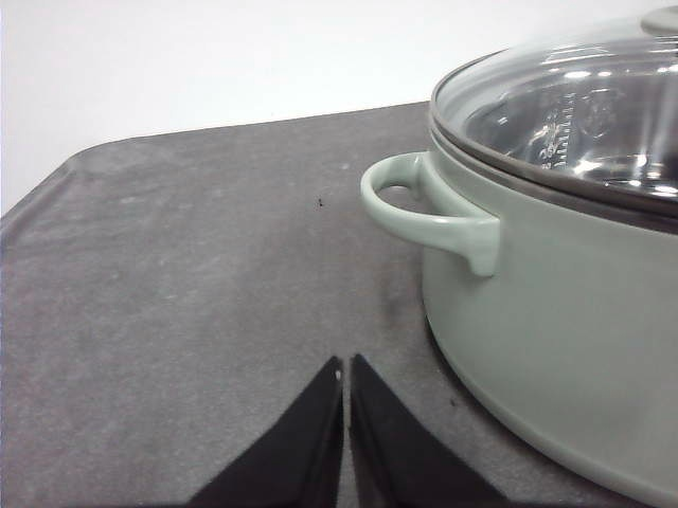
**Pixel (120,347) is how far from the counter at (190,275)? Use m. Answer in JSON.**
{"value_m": 0.085}

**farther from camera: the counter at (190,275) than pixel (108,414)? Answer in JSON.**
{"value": true}

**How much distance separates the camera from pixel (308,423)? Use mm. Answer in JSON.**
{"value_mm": 91}

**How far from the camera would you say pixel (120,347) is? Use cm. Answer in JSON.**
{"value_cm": 32.8}

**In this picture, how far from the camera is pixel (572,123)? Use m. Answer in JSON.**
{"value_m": 0.311}

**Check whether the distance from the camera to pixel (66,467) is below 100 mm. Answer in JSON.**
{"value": false}

